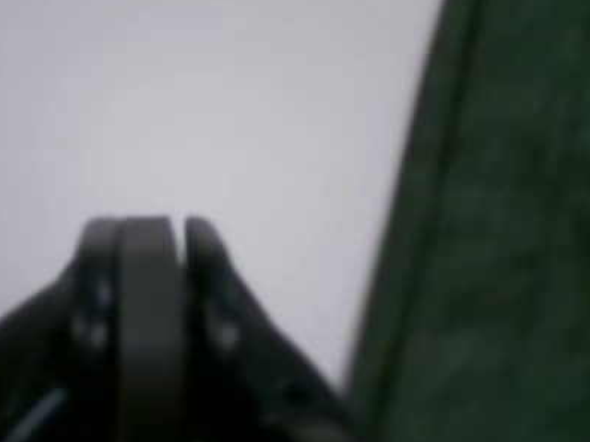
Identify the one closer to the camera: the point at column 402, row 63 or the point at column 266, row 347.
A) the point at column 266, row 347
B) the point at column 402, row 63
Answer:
A
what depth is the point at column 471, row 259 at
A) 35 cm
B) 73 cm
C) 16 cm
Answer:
C
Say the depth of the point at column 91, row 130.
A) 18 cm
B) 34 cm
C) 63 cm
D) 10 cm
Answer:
A
